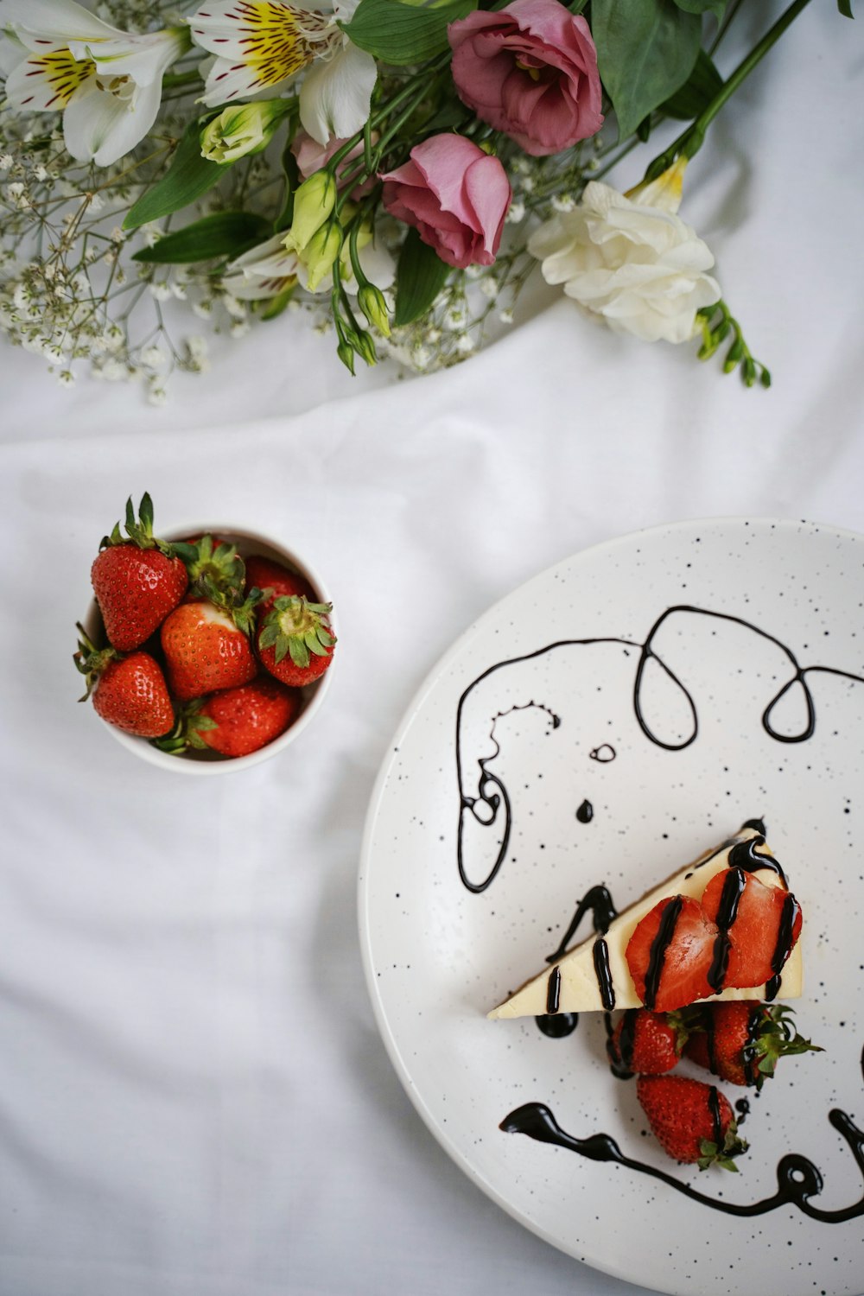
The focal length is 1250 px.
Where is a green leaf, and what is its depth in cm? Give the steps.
Pixel: (207, 238)
Endpoints: (132, 259), (270, 222)
Apparent size = √((270 - 132)² + (259 - 222)²) = 143 px
True size ≈ 5.0 cm
Depth = focal length · true size / apparent size = 1250 · 5.0 / 143 = 43.7 cm
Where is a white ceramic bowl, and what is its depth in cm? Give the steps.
Pixel: (308, 694)
Endpoints: (200, 774), (259, 536)
Apparent size = √((259 - 200)² + (774 - 536)²) = 245 px
True size ≈ 8.2 cm
Depth = focal length · true size / apparent size = 1250 · 8.2 / 245 = 41.8 cm
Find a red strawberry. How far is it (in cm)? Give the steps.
Pixel: (136, 580)
Endpoints: (127, 651), (145, 494)
Apparent size = √((145 - 127)² + (651 - 494)²) = 158 px
True size ≈ 5.0 cm
Depth = focal length · true size / apparent size = 1250 · 5.0 / 158 = 39.6 cm
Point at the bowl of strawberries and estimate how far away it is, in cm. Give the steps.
Pixel: (204, 644)
Endpoints: (100, 546), (300, 733)
Apparent size = √((300 - 100)² + (733 - 546)²) = 274 px
True size ≈ 8.8 cm
Depth = focal length · true size / apparent size = 1250 · 8.8 / 274 = 40.1 cm
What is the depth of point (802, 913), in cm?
43.9
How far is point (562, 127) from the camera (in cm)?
37.3
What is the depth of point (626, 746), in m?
0.448
